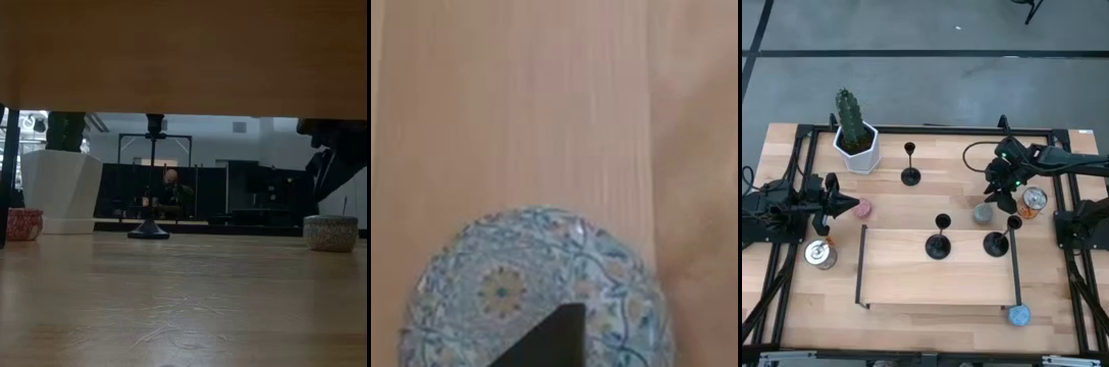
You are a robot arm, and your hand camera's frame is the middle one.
Depth of the surface at column 736, row 101 minus depth of the small round patterned tin near column 502, row 285?
37 mm.
How far is the surface at column 540, row 177 from me, looking through this camera?
196 mm.
Tell me the distance between the camera and the surface at column 580, row 209.
189 mm.
Do you think the surface at column 678, row 49 or the surface at column 606, row 361 is closer to the camera?
The surface at column 606, row 361.
The surface at column 604, row 127 is how far from the camera?
194 mm.
Tell me the distance from the viewpoint to the surface at column 722, row 67.
186 mm.
